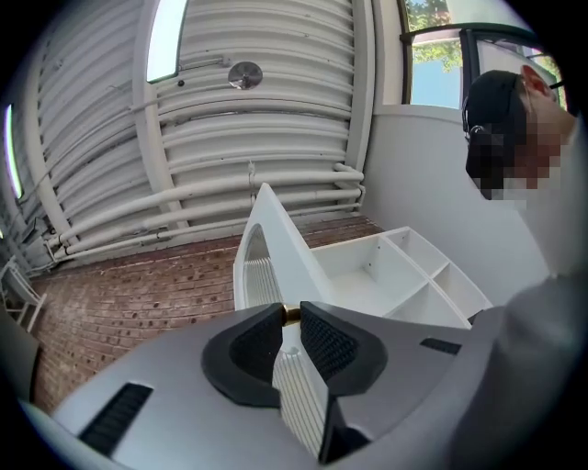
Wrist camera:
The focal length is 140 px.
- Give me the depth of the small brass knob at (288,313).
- Close to 10.3 centimetres.
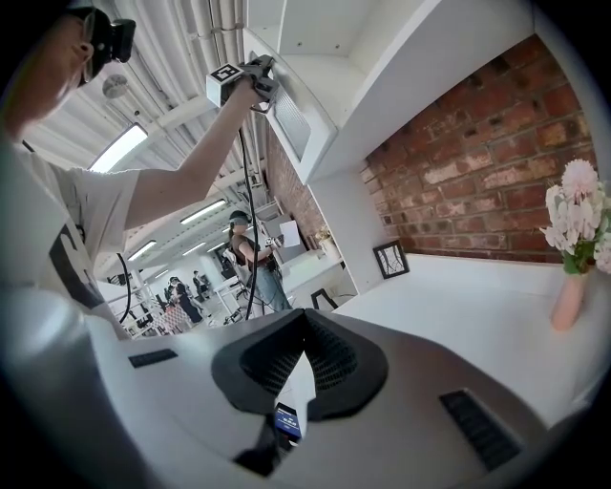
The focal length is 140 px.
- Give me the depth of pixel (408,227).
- Close to 55.2 centimetres.
